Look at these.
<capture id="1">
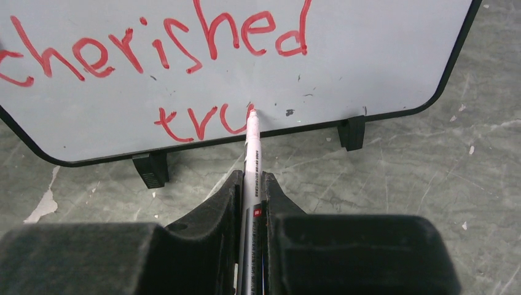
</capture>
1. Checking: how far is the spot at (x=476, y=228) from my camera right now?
Close to 22.2 cm.
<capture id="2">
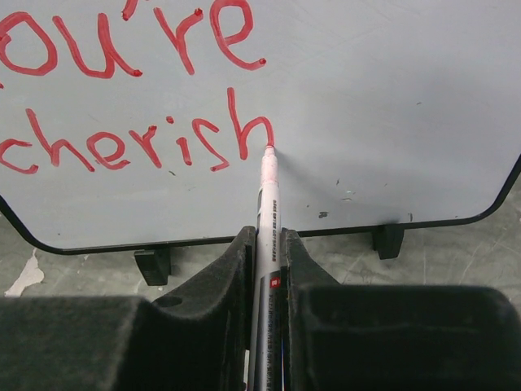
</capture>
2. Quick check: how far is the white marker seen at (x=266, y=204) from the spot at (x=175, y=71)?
It comes to 6.9 cm.
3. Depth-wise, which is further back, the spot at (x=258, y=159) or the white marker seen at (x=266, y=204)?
The spot at (x=258, y=159) is more distant.
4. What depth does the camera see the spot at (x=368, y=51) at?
Around 14.8 cm.
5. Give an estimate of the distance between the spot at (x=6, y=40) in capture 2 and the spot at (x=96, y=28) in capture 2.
Best guess: 3.6 cm.
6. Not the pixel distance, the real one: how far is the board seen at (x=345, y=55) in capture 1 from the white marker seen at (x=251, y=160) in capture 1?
roughly 8.3 cm
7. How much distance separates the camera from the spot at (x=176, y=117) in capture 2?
The camera is 17.0 cm from the spot at (x=176, y=117) in capture 2.
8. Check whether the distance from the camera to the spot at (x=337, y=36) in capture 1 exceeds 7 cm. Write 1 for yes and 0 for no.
1
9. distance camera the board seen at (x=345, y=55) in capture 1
I'd say 15.8 cm.
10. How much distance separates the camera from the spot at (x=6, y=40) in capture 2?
The depth is 14.5 cm.
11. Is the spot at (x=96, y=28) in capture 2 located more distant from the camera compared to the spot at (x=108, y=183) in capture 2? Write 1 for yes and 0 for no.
0
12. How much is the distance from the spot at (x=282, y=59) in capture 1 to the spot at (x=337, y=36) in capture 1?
The distance is about 3.3 cm.
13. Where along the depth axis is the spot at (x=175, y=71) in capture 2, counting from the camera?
It's roughly 15.4 cm from the lens.
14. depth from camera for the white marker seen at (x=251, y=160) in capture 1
14.7 cm or so.
